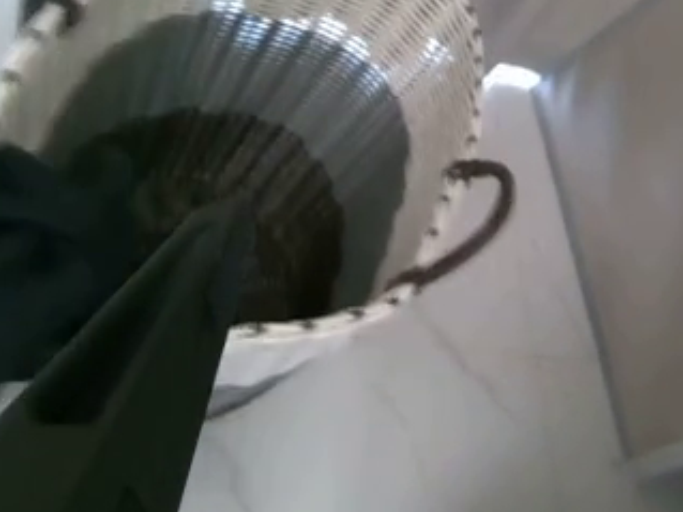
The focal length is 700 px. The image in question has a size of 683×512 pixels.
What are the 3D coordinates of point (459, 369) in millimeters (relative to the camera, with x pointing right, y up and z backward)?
(179, -172, -1040)

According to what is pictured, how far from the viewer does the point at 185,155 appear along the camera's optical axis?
2.885 feet

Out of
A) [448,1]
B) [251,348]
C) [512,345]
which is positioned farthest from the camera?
[512,345]

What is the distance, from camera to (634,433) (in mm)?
1099

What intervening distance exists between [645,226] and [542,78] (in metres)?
0.423

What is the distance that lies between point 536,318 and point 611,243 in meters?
0.209

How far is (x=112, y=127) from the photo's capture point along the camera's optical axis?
0.749 m

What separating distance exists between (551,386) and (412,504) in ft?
1.047

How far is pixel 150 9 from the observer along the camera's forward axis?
25.22 inches

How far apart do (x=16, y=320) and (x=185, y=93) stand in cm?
41.7

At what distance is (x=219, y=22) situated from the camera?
702 millimetres

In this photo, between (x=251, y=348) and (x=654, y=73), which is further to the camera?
(x=654, y=73)

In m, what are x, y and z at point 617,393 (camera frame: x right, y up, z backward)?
(0.472, -0.237, -1.136)

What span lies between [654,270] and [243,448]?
71.7cm

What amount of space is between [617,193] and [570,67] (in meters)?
0.299

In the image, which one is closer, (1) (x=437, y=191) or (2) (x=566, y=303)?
(1) (x=437, y=191)

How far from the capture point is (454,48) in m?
0.670

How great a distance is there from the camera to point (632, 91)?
1.188m

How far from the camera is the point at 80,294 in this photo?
44.2 centimetres

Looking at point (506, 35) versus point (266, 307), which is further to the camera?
point (506, 35)

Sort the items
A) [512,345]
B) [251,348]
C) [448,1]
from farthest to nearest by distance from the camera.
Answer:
[512,345], [448,1], [251,348]

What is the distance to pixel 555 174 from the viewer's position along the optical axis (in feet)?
4.332

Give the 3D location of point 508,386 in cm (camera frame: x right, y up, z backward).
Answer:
(26.1, -20.5, -106.3)
